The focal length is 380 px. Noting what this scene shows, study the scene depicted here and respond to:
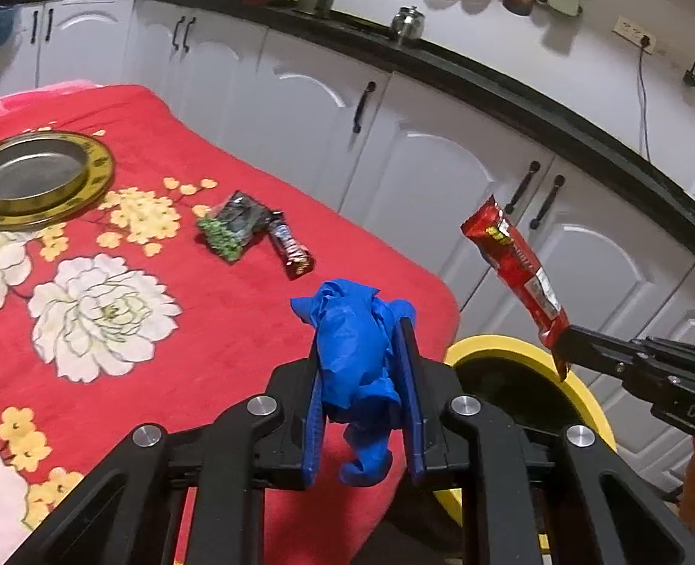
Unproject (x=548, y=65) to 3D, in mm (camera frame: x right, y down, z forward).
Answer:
(649, -685, 935)

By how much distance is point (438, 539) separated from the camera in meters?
0.278

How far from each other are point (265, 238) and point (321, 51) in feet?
2.162

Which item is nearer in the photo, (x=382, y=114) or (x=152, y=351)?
(x=152, y=351)

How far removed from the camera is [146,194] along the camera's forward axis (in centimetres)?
32.0

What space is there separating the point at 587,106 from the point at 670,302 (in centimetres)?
71.0

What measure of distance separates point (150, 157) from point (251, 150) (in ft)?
2.289

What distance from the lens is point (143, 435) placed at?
0.224ft

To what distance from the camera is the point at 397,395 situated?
93mm

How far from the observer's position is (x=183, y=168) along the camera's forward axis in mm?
369

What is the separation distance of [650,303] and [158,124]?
95.3 cm

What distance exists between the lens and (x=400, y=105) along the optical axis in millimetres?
735

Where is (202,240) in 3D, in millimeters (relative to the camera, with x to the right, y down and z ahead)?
(-127, -35, 310)

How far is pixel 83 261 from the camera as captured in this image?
0.239m

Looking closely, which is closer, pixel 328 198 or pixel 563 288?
pixel 563 288

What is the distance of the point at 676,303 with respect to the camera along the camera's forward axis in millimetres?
573

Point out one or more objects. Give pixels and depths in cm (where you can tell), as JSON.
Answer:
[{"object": "round metal tray", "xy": [32, 178]}, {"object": "worktop", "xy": [212, 376], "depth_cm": 22.1}, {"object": "crumpled blue glove", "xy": [353, 347], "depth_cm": 9.4}, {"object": "wrapper", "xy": [518, 272], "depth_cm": 19.0}]

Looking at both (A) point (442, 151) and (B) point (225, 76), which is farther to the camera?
(B) point (225, 76)
